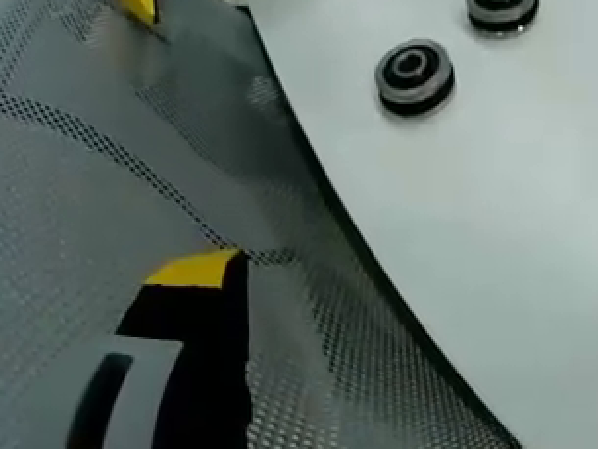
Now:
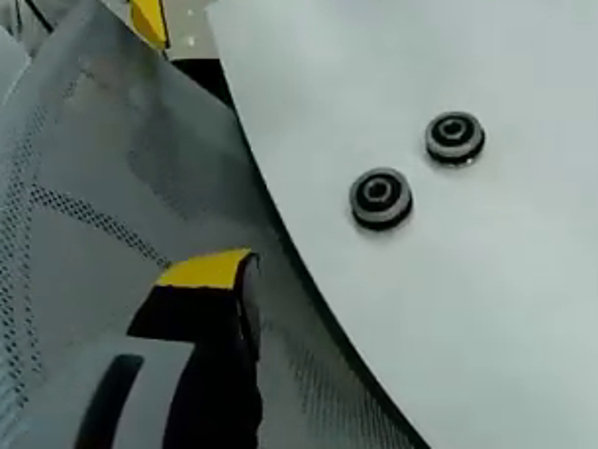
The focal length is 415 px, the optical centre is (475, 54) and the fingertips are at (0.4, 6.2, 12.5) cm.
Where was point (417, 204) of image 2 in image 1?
[459, 78]
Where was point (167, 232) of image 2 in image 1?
[153, 138]
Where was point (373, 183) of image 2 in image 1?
[405, 56]
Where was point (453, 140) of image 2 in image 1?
[501, 2]
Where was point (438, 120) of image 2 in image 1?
out of view
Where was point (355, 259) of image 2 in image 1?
[380, 148]
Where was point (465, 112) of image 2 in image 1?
out of view
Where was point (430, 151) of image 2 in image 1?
[472, 19]
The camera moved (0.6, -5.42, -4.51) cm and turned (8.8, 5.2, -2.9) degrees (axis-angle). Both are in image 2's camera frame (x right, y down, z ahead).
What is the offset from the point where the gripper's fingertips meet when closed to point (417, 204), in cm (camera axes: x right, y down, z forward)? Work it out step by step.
Same point in image 1: (459, 78)
Lens distortion: too large to triangulate
Estimated depth ≈ 27.3 cm
Right of the camera ≈ -4.0 cm
Down from the camera ≈ 10.4 cm
From the fingertips = (right, down, depth) - fingertips = (-4.0, 10.4, 27.3) - (0.4, 6.2, 12.5) = (-4.4, 4.2, 14.8) cm
If I closed now, would that point be between the fingertips? no
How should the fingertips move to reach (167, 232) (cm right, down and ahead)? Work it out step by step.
Same point in image 1: (153, 138)
Lens distortion: too large to triangulate
Estimated depth ≈ 18.8 cm
Right of the camera ≈ -19.2 cm
Down from the camera ≈ 11.1 cm
From the fingertips = (right, down, depth) - fingertips = (-19.2, 11.1, 18.8) - (0.4, 6.2, 12.5) = (-19.6, 4.9, 6.3) cm
If I closed now, would that point be between the fingertips? no
